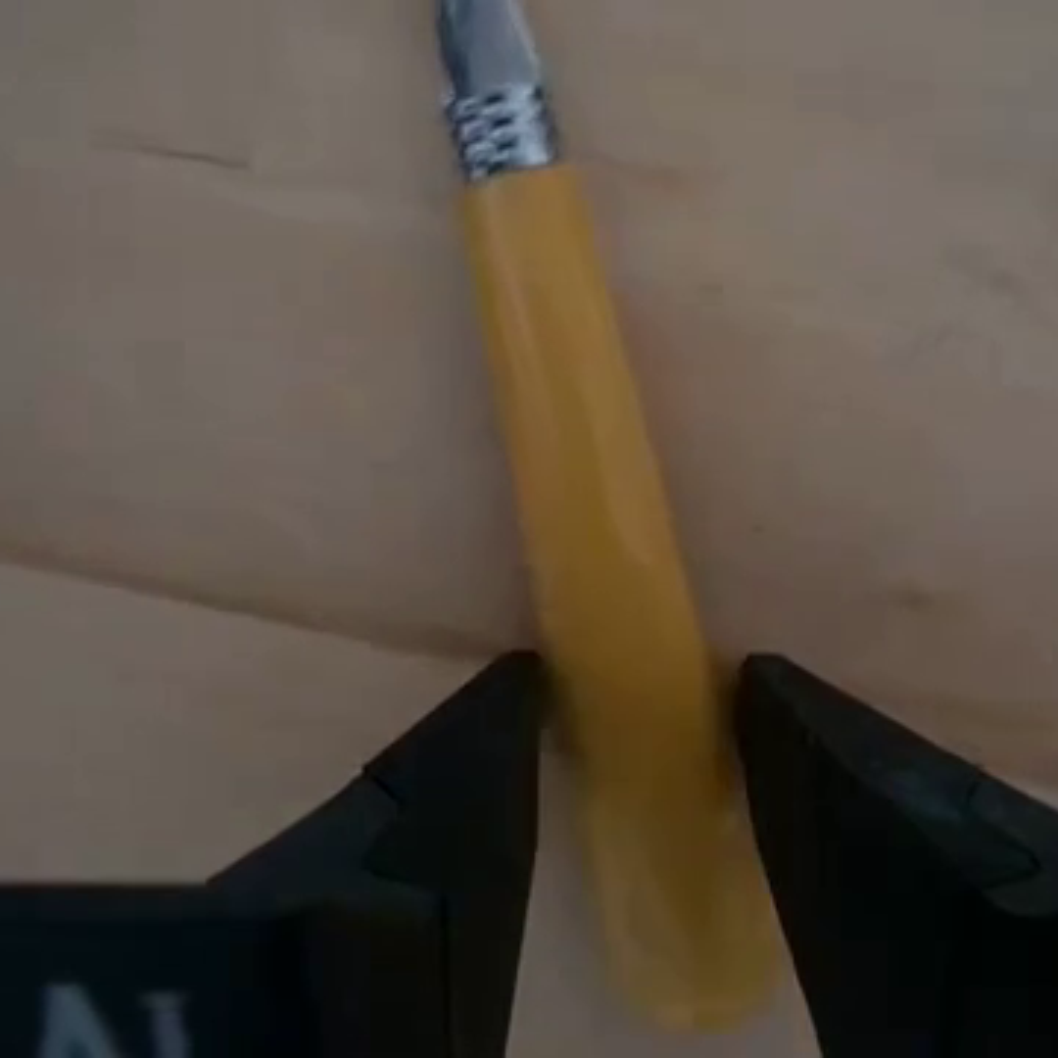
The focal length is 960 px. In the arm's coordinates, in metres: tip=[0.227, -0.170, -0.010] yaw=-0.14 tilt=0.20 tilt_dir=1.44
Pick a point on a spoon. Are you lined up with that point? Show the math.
Spoon: at (565, 504)
Where the gripper would land: (653, 704)
Gap right in the picture ≈ -0.009 m
Gap up in the picture ≈ 0.024 m
Picture right, in the arm's axes = (cos(yaw), sin(yaw)) = (cos(-0.14), sin(-0.14)) = (0.990, -0.140)
Picture up, in the arm's axes = (-sin(yaw), cos(yaw)) = (0.140, 0.990)
Move = gap right × picture right + gap up × picture up = -0.009 × (0.990, -0.140) + 0.024 × (0.140, 0.990) = (-0.006, 0.025) m
Target = tip + move = (0.227, -0.170) + (-0.006, 0.025) = (0.221, -0.145) m
Length of the move = √((-0.006)² + 0.025²) = 0.026 m
Lined up (within 0.02 m)? 0.026 ≥ 0.02, so no
